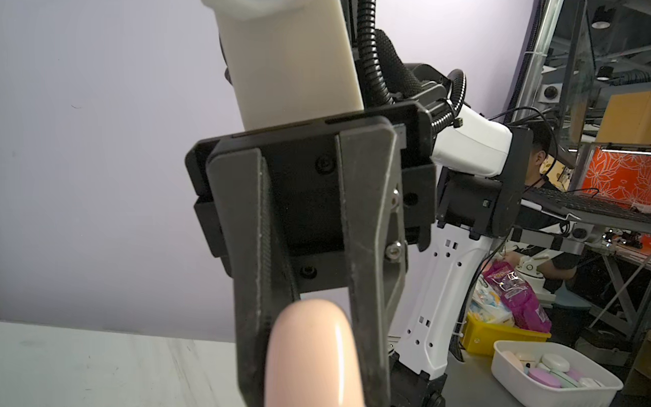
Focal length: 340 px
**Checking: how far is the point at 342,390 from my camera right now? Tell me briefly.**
Looking through the camera, the point at 342,390 is about 6.9 cm away.

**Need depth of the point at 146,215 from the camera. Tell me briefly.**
The z-distance from the camera to the point at 146,215 is 68.9 cm.

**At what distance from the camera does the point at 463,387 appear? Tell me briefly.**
The camera sees the point at 463,387 at a depth of 69.7 cm.

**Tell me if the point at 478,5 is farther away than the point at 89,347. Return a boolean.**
true

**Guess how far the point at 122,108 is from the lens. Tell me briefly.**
The range from the camera to the point at 122,108 is 64.6 cm.

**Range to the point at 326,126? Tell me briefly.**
The estimated depth of the point at 326,126 from the camera is 13.7 cm.

